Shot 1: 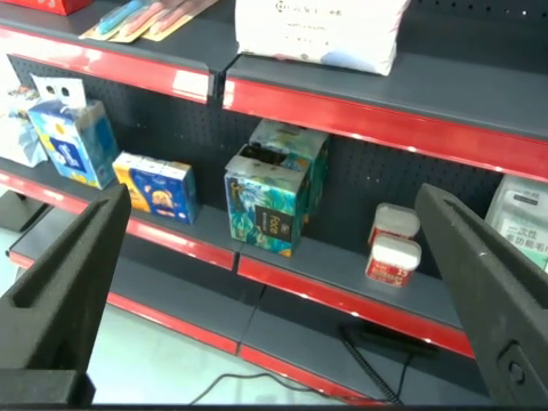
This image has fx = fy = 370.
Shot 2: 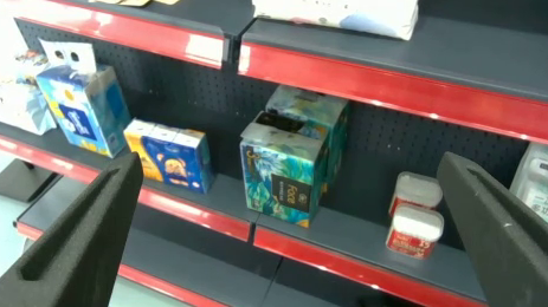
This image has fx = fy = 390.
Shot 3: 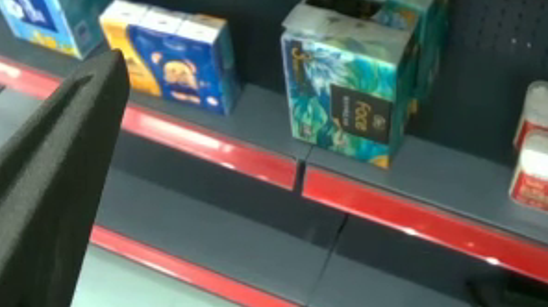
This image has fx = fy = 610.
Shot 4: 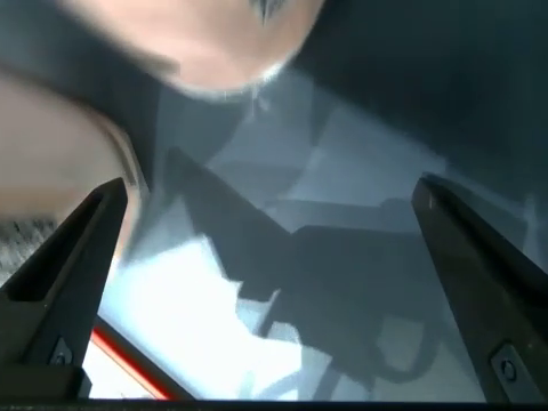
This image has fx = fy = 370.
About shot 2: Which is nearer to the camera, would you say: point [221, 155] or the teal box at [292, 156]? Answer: The teal box at [292, 156]
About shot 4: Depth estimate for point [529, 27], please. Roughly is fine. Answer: Roughly 13 cm
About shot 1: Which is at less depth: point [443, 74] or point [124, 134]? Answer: Point [443, 74]
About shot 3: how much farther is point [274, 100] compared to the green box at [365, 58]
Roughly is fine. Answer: Roughly 20 cm
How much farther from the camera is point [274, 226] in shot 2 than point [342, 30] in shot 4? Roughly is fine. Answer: 59 cm
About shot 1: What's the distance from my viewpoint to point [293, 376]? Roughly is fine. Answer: Roughly 96 cm
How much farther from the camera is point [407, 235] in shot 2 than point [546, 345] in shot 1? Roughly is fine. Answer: 59 cm
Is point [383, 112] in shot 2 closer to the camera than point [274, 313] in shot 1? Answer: Yes
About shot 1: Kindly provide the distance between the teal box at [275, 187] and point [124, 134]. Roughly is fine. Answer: Roughly 52 cm
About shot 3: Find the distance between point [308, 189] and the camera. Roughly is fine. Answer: Roughly 75 cm
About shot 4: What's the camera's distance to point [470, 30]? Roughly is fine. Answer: Roughly 13 cm
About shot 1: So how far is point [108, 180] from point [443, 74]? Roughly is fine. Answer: Roughly 68 cm
